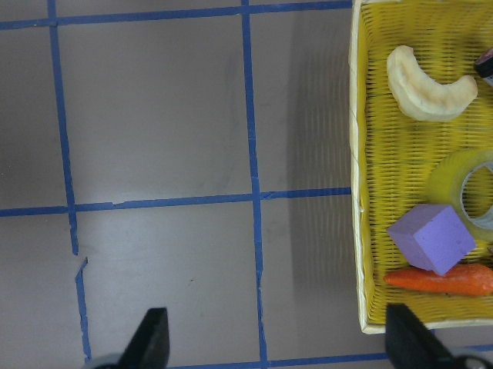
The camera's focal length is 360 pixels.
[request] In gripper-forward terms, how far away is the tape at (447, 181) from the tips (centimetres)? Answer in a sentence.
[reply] Along the tool axis, the tape at (447, 181) sits beyond the tool tip by 28.0 cm.
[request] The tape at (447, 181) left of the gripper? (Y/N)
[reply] N.
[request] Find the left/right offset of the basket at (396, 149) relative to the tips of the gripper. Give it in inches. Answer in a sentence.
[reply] Measured sideways from the fingers, the position of the basket at (396, 149) is 7.0 in to the right.
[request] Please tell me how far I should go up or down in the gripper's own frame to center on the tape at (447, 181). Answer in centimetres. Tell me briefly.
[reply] It's 3.5 cm up in the gripper's frame.
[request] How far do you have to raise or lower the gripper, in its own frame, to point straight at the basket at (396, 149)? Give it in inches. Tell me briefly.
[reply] It's 2.9 in up in the gripper's frame.
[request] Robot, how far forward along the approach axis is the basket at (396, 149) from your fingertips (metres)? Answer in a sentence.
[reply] The remaining forward travel before the fingers are even with the basket at (396, 149) is 0.316 m.
